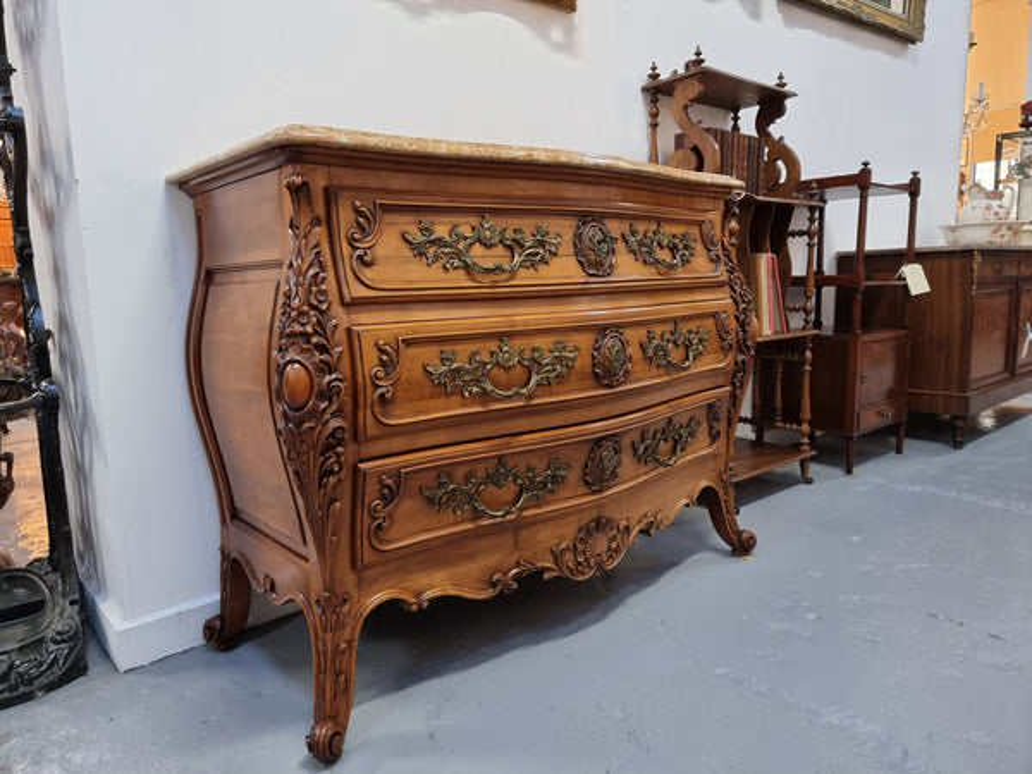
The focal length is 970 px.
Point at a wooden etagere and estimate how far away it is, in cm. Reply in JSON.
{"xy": [755, 241], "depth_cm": 325.6}
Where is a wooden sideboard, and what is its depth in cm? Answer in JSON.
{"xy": [451, 374], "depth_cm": 176.5}
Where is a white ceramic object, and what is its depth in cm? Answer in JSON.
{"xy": [982, 234], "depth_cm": 406.4}
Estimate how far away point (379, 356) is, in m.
1.683
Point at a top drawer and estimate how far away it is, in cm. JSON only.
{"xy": [516, 245], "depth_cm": 185.0}
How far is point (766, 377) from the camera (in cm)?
346.1
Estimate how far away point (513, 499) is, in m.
1.920
